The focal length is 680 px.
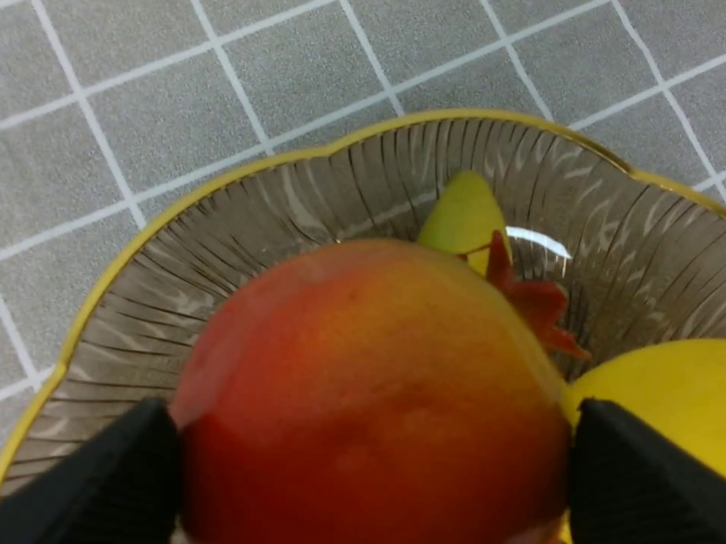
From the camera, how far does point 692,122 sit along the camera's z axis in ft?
0.904

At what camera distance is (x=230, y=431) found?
0.100m

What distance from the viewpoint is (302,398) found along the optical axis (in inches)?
3.84

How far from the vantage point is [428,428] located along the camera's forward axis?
0.095m

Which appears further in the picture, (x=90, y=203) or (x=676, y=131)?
(x=676, y=131)

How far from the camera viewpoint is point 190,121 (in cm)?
23.4

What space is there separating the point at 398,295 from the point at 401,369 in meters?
0.013

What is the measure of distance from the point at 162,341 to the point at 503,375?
0.366 feet

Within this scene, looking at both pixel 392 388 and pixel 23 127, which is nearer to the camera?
pixel 392 388

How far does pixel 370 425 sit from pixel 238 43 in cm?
19.2

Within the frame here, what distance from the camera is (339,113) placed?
252 mm

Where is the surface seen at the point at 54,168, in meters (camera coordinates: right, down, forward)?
(-0.099, -0.033, 0.220)

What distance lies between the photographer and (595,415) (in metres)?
0.107

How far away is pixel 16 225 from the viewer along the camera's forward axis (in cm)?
21.3

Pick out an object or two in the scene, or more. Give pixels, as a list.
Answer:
- ribbed plate (237, 220)

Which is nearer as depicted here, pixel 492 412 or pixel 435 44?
pixel 492 412

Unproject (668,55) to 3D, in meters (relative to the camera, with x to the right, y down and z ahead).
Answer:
(0.124, -0.088, 0.281)
